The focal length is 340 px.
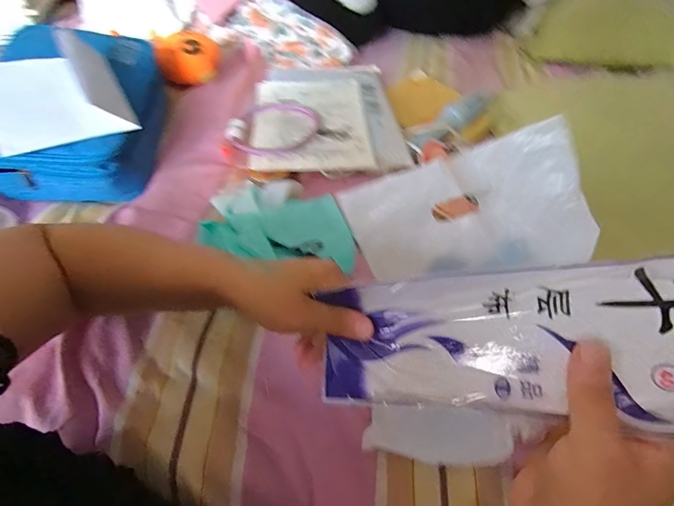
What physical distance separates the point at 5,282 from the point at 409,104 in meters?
0.686

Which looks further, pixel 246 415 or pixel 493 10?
pixel 493 10

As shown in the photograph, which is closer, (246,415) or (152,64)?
(246,415)

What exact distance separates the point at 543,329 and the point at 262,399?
0.240 m

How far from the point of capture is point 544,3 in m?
0.996

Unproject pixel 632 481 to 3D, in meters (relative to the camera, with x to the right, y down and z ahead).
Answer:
(0.148, 0.114, 0.172)

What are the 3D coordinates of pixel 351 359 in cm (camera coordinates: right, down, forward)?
(1.0, 7.9, 25.3)

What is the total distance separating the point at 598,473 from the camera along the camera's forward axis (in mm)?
174

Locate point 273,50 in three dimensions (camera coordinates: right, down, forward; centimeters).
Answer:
(-13.0, -41.5, 70.6)

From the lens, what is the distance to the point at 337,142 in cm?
51.3

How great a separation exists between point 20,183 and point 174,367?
34.3 cm

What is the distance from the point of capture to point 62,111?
56.2 cm

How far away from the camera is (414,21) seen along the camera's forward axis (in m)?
0.833

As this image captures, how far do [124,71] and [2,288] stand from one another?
0.394 metres

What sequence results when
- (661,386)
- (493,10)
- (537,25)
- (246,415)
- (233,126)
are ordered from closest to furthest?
(661,386)
(246,415)
(233,126)
(493,10)
(537,25)

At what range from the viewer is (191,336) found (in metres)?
0.350

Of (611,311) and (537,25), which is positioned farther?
(537,25)

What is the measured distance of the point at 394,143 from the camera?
1.841 ft

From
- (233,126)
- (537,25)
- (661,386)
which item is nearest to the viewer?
(661,386)

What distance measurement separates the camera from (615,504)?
0.171 m

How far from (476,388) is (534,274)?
8.0 cm

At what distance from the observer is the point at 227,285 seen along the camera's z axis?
0.249m
